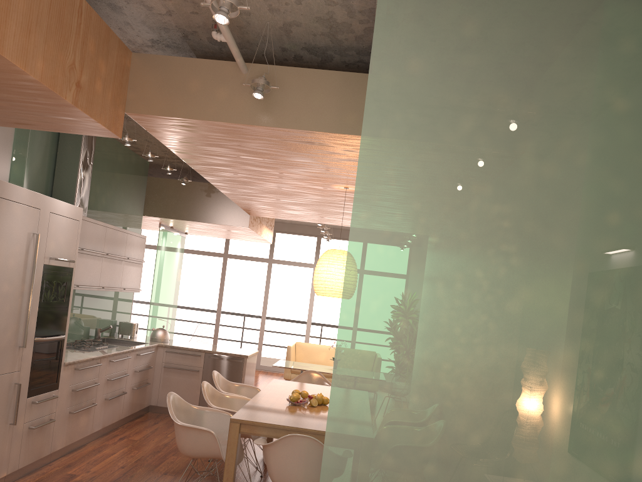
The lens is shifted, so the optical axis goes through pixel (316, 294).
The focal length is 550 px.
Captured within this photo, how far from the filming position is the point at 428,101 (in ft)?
8.04

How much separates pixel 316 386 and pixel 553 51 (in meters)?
4.09

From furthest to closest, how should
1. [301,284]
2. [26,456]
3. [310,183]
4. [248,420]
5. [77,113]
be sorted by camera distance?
[301,284], [310,183], [26,456], [248,420], [77,113]

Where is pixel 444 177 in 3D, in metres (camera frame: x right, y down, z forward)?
(0.56, -0.52, 2.44)

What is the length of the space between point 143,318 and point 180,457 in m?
7.53

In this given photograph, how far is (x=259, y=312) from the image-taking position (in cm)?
1231

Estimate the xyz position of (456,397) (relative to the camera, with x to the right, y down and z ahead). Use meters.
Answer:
(0.61, 0.45, 2.42)

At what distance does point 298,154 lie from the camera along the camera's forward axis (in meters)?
4.18

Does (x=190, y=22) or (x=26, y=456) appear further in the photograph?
(x=26, y=456)

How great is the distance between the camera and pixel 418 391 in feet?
7.98

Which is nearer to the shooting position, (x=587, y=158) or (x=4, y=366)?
(x=587, y=158)

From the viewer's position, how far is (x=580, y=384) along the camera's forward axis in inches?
93.9

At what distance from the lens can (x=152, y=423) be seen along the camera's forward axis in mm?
6680

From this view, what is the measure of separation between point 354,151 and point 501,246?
177 centimetres

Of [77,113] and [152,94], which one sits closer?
[77,113]

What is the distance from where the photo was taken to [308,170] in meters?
4.65

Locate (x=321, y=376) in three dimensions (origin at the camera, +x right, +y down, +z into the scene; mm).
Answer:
(59, 992, 6693)

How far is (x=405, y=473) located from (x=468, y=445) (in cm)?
30

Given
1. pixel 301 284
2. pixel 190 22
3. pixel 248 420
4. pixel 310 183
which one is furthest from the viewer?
pixel 301 284

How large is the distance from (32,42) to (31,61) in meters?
0.08

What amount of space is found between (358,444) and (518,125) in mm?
1566

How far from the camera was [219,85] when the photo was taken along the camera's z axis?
11.8 feet

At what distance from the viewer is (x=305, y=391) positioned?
197 inches
